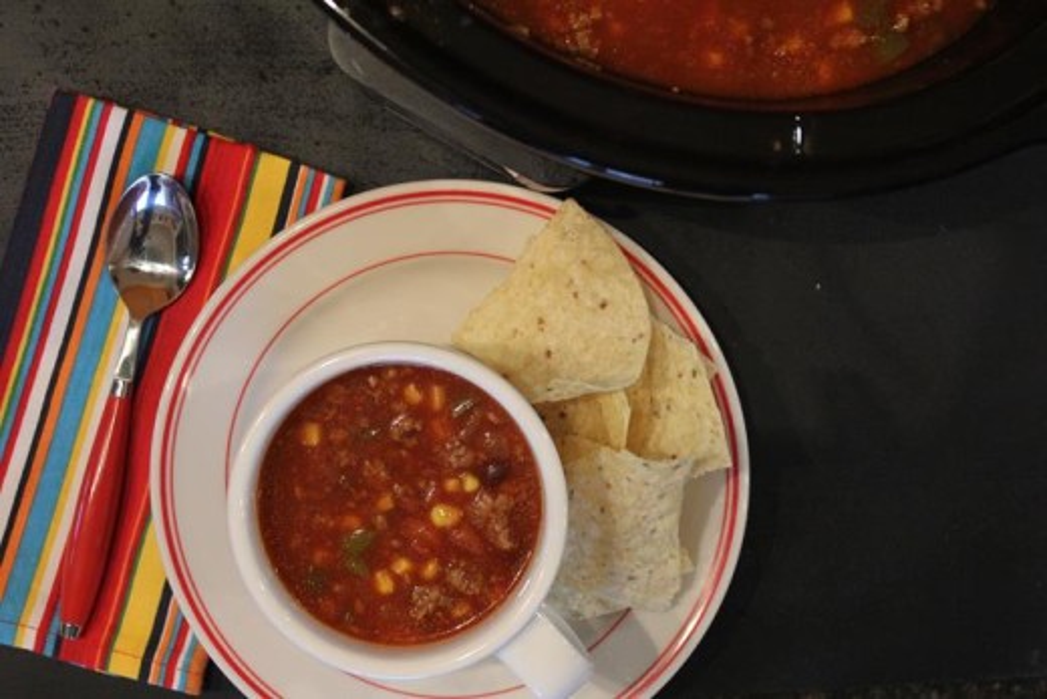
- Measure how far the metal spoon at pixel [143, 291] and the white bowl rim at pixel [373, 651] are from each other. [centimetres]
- 16.9 centimeters
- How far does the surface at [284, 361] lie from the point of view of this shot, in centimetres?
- 63.9 centimeters
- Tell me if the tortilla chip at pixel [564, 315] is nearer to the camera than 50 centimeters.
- No
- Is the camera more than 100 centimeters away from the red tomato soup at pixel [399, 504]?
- No
